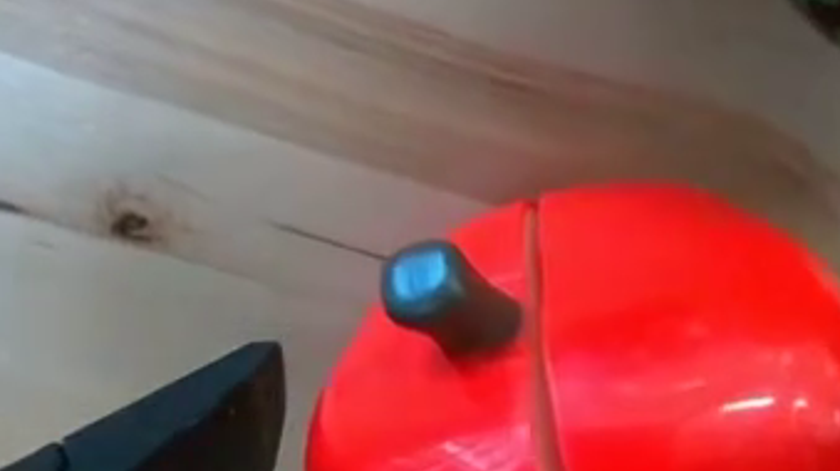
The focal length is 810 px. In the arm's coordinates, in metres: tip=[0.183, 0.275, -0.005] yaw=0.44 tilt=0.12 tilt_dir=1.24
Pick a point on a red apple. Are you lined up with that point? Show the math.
Red apple: at (595, 440)
Where the gripper would land: (571, 385)
Offset right in the picture ≈ -0.005 m (measured parallel to the ground, though from here the point appears right of the landing spot)
Offset up in the picture ≈ 0.011 m (measured parallel to the ground, though from here the point appears below the landing spot)
Picture right, in the arm's axes = (cos(yaw), sin(yaw)) = (cos(0.44), sin(0.44)) = (0.905, 0.426)
Picture up, in the arm's axes = (-sin(yaw), cos(yaw)) = (-0.426, 0.905)
Move = offset right × picture right + offset up × picture up = -0.005 × (0.905, 0.426) + 0.011 × (-0.426, 0.905) = (-0.009, 0.008) m
Goal = tip + move = (0.183, 0.275) + (-0.009, 0.008) = (0.174, 0.283) m
Distance to move = √((-0.009)² + 0.008²) = 0.012 m
Lined up (within 0.02 m)? 0.012 < 0.02, so yes
